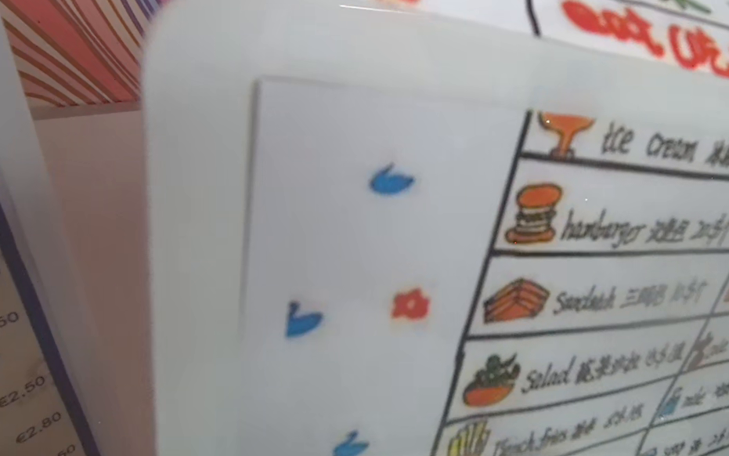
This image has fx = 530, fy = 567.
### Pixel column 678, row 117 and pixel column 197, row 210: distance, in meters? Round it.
Looks like 0.08 m.

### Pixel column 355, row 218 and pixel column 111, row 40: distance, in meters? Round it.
Looks like 0.51 m.

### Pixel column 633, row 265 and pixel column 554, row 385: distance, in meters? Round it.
Looks like 0.03 m.

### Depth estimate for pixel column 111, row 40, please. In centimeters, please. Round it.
Approximately 52 cm.

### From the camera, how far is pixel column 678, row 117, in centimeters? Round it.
Approximately 9 cm.

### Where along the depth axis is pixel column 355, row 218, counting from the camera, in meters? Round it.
The camera is 0.08 m from pixel column 355, row 218.

